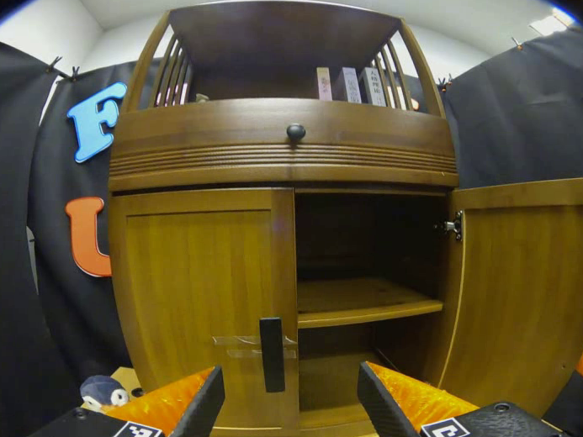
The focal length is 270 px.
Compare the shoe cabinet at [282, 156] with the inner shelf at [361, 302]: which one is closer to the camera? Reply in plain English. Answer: Out of the shoe cabinet at [282, 156] and the inner shelf at [361, 302], closest to the camera is the shoe cabinet.
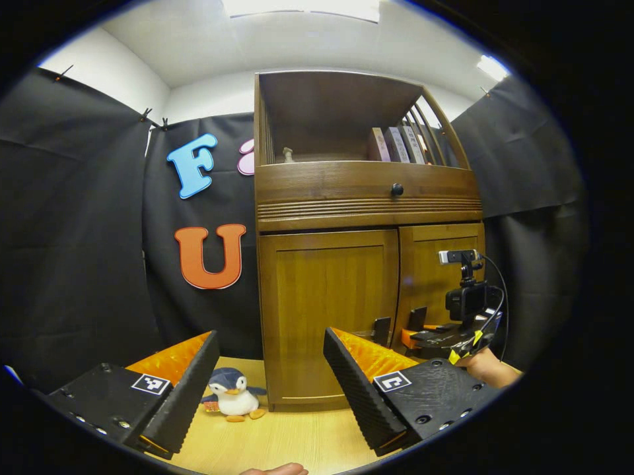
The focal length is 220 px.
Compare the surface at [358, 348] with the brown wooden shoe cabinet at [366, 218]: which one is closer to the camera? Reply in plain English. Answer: Out of the surface at [358, 348] and the brown wooden shoe cabinet at [366, 218], closest to the camera is the surface at [358, 348].
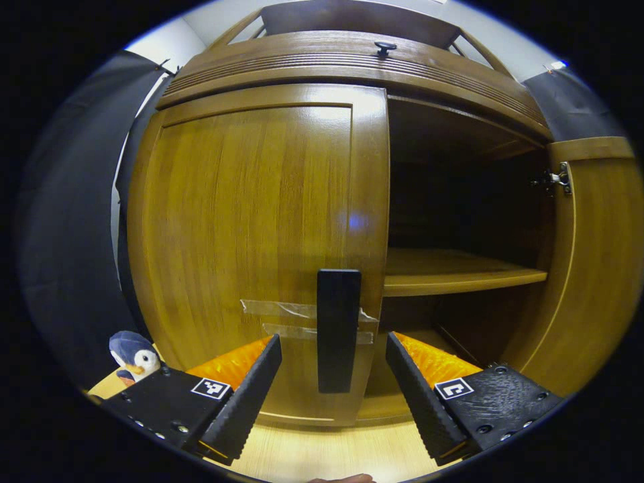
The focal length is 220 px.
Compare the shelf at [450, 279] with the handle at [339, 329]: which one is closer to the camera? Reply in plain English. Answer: Out of the shelf at [450, 279] and the handle at [339, 329], closest to the camera is the handle.
